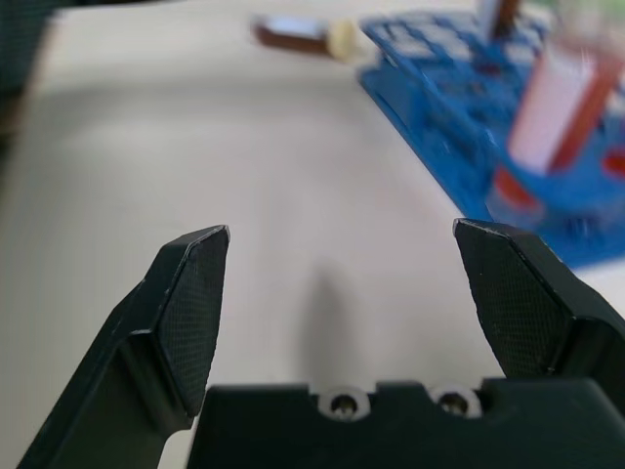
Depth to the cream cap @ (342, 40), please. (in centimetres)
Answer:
roughly 36.4 cm
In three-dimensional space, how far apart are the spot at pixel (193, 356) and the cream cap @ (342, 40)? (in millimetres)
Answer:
roughly 362 mm
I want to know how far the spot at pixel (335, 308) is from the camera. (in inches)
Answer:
roughly 6.5 in
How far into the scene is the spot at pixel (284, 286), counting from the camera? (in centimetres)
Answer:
roughly 17.6 cm
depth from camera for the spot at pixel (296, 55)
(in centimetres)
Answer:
roughly 38.4 cm
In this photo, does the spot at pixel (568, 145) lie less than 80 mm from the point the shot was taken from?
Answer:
no
